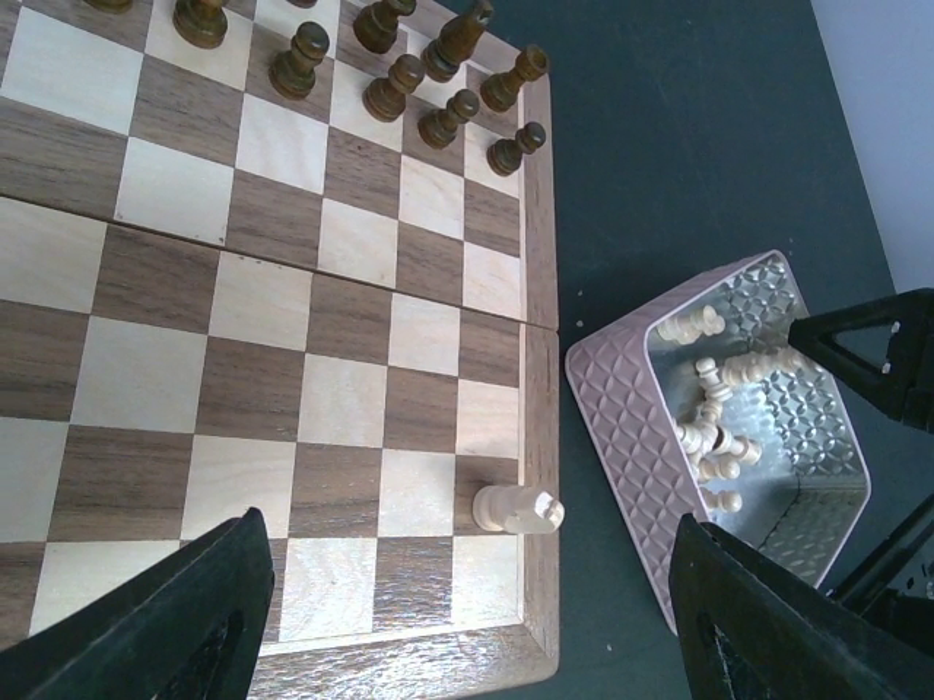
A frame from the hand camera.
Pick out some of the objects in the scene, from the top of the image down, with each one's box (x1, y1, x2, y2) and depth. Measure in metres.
1. brown chess piece: [422, 0, 493, 83], 0.229 m
2. wooden chessboard: [0, 0, 557, 699], 0.179 m
3. brown chess piece: [269, 22, 330, 99], 0.196 m
4. brown chess piece: [480, 45, 550, 112], 0.256 m
5. brown chess piece: [362, 54, 425, 122], 0.217 m
6. brown chess piece: [419, 89, 480, 150], 0.230 m
7. brown chess piece: [487, 121, 547, 176], 0.250 m
8. white chess piece: [695, 357, 733, 404], 0.349 m
9. white chess piece: [699, 398, 724, 424], 0.338 m
10. white chess piece: [676, 424, 703, 455], 0.314 m
11. white chess piece: [711, 426, 734, 456], 0.331 m
12. white chess piece: [730, 436, 762, 465], 0.343 m
13. white chess piece: [698, 458, 741, 483], 0.325 m
14. white chess piece: [473, 486, 565, 534], 0.197 m
15. white chess piece: [700, 487, 743, 513], 0.310 m

